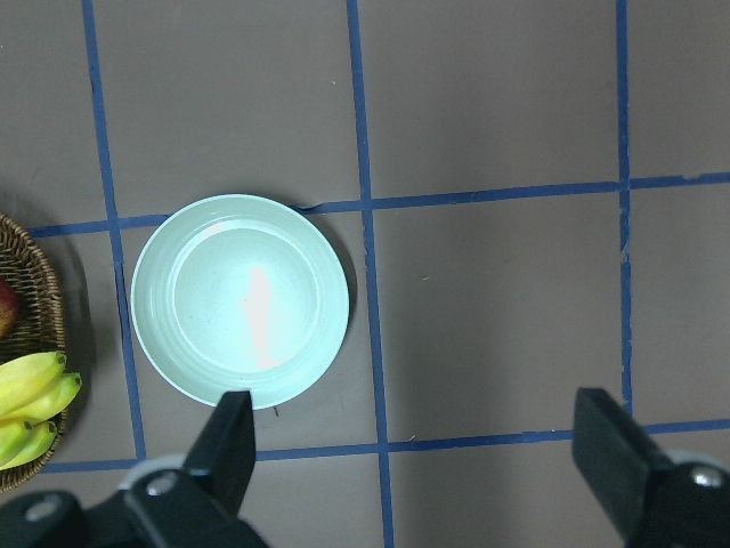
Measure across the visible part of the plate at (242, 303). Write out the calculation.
Physical size ≈ 19.6 cm
Opposite edges: (132, 292), (348, 308)
Size in pixels = sqrt((348 - 132)^2 + (308 - 292)^2) = 217 px
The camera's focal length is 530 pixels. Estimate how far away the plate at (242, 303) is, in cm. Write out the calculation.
Depth = focal length * physical size / size in pixels = 530 * 19.6 / 217 = 47.9 cm
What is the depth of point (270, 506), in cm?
53.0
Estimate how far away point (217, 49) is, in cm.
48.1
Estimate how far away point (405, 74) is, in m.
0.48
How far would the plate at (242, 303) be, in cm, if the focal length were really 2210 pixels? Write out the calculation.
Depth = focal length * physical size / size in pixels = 2210 * 19.6 / 217 = 199.6 cm
